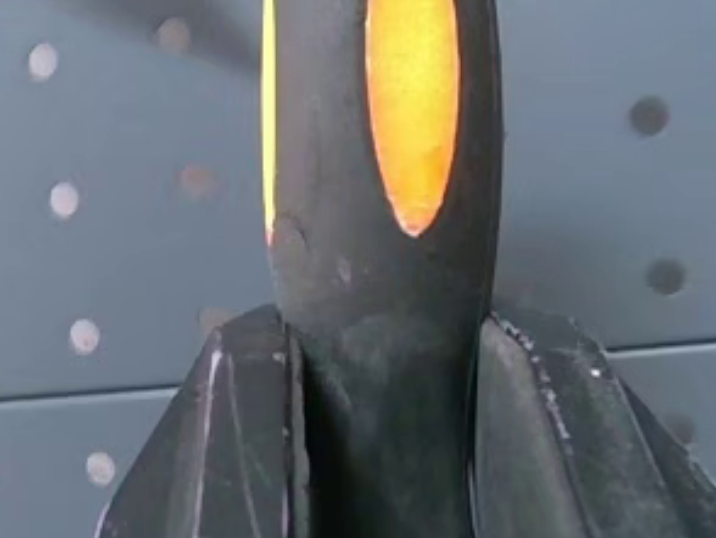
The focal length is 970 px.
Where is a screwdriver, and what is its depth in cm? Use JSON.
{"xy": [381, 130], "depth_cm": 8.7}
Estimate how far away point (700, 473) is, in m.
0.072
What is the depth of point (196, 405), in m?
0.077
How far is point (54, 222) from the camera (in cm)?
18.1
